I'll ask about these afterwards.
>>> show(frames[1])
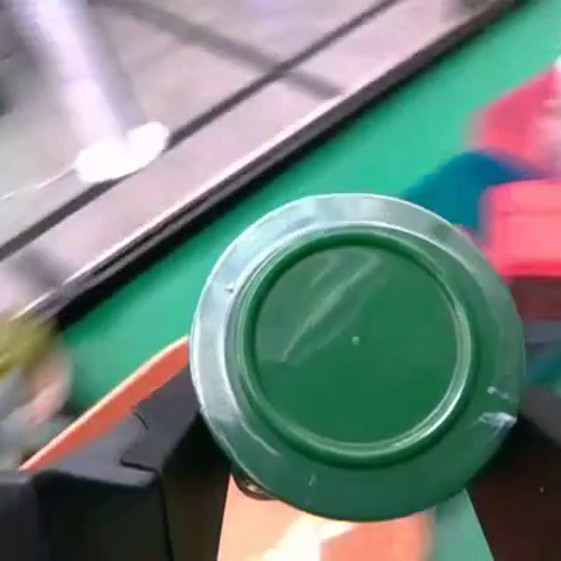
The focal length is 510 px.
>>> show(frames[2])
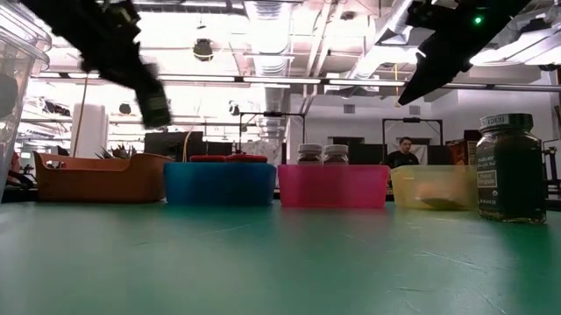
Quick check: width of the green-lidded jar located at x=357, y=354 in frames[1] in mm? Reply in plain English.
About 48 millimeters, judging by the image.

